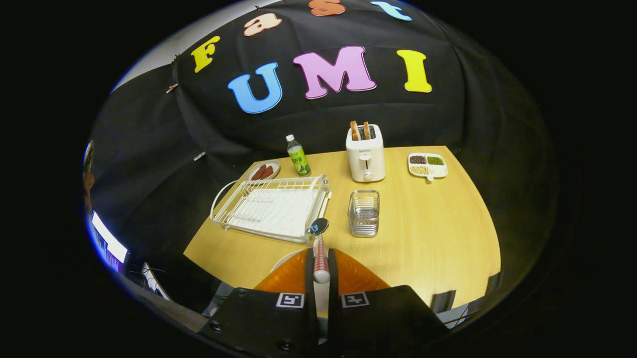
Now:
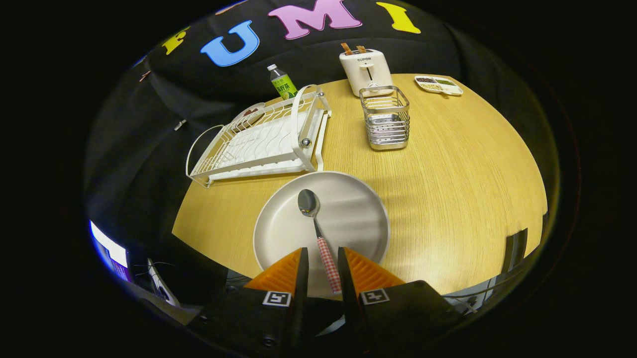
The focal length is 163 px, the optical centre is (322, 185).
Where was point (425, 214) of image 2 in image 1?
hidden
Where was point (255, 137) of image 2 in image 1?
[269, 200]
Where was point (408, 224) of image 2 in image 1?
hidden
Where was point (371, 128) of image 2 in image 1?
[355, 221]
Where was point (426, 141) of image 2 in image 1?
[392, 230]
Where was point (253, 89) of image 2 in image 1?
[269, 143]
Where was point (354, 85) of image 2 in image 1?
[353, 171]
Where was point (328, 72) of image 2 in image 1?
[337, 140]
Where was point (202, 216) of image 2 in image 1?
[218, 252]
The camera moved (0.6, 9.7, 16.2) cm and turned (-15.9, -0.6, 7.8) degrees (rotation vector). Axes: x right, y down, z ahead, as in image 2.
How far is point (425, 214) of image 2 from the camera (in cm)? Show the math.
Match in image 1: hidden, so can't triangulate
Depth by eye ≈ 19.0 cm
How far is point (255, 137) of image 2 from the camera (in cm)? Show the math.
Match in image 1: (269, 200)
Lens distortion: too large to triangulate
Depth by eye ≈ 48.9 cm
